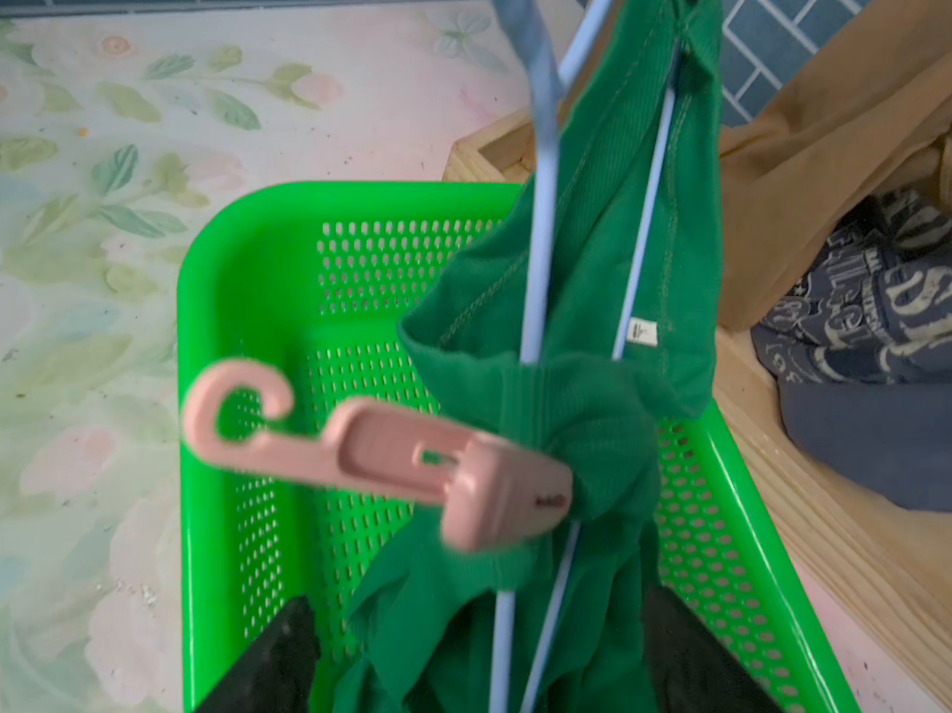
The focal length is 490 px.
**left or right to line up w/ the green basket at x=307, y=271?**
left

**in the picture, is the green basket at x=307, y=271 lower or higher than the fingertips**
higher

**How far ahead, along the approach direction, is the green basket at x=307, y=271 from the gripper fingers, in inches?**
roughly 8.5 in

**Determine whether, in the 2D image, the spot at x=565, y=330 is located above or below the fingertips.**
above

